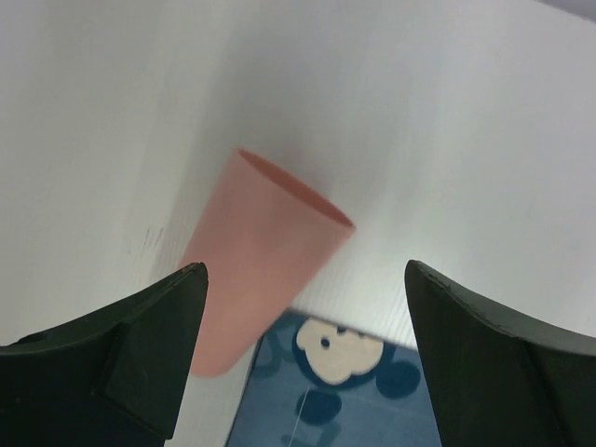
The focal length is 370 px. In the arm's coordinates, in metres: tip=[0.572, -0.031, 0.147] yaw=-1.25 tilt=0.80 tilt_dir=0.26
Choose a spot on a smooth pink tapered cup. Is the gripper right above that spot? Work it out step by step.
Smooth pink tapered cup: pixel (267, 232)
Going straight down, the gripper lands at: (296, 239)
Gap right in the picture ≈ -0.019 m
Gap up in the picture ≈ 0.010 m
Picture right, in the arm's axes = (cos(yaw), sin(yaw)) = (cos(-1.25), sin(-1.25)) = (0.315, -0.949)
Picture up, in the arm's axes = (-sin(yaw), cos(yaw)) = (0.949, 0.315)
Move = gap right × picture right + gap up × picture up = -0.019 × (0.315, -0.949) + 0.010 × (0.949, 0.315) = (0.004, 0.021) m
Goal = tip + move = (0.572, -0.031) + (0.004, 0.021) = (0.576, -0.010) m
Distance to move = √(0.004² + 0.021²) = 0.021 m
Lined up (within 0.02 m)? 0.021 ≥ 0.02, so no
